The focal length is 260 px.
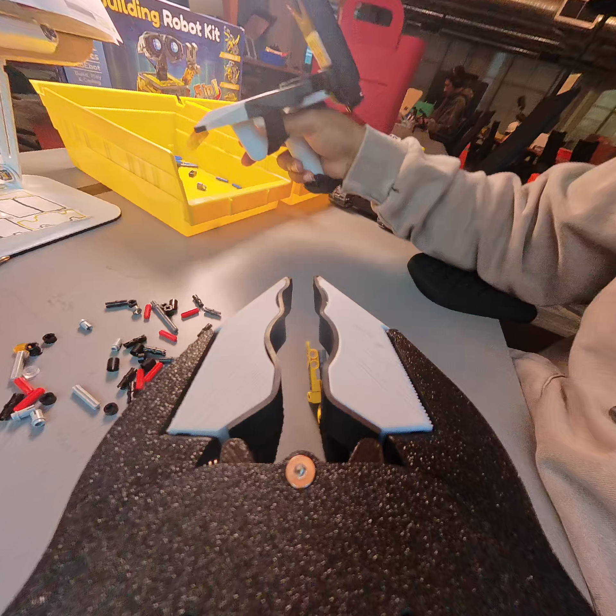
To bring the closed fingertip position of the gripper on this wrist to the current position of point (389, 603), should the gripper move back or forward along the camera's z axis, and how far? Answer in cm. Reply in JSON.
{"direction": "back", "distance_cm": 11.5}

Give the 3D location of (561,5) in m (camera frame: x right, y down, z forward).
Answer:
(3.852, -4.593, 3.930)

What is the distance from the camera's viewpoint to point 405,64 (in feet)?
2.57

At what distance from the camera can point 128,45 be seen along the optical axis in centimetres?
43.3

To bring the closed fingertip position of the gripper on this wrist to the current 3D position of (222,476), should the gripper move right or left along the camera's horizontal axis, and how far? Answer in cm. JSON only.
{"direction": "left", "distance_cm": 1.7}

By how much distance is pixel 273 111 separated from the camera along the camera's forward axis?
0.28 meters

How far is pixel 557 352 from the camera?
0.32 meters

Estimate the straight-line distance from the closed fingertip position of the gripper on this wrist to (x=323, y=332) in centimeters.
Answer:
5.2

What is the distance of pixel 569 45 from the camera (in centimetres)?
407.9

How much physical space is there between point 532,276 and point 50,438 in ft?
1.60

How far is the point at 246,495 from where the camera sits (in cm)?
4.9

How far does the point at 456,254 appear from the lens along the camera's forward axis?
356 mm

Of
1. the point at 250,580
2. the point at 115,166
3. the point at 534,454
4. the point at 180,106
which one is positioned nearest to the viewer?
the point at 250,580

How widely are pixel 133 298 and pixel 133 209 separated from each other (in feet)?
0.61

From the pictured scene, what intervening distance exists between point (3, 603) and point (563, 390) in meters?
0.38

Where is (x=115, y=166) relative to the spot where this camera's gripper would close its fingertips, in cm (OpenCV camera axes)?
(-25.0, -17.0, 18.3)

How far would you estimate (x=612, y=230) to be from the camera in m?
0.26

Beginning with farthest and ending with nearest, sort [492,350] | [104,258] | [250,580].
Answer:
[492,350]
[104,258]
[250,580]

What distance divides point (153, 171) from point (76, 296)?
16.0cm

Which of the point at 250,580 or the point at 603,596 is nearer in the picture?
the point at 250,580

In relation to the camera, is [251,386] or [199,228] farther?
[199,228]

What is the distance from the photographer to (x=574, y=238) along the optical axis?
28.8cm

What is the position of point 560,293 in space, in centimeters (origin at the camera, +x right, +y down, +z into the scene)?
(31.8, -1.9, 32.6)

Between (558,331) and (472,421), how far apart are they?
0.45 m

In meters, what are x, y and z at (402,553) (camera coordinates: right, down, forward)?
(0.015, 0.040, 0.042)

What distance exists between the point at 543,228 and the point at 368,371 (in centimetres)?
36.4

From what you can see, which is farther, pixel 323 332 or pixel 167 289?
pixel 167 289
